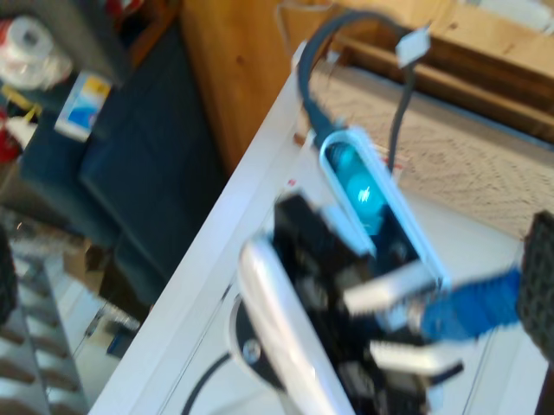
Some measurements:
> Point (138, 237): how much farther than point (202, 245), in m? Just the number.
0.56
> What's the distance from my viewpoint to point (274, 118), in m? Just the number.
1.93
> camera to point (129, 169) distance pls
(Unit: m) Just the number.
1.95
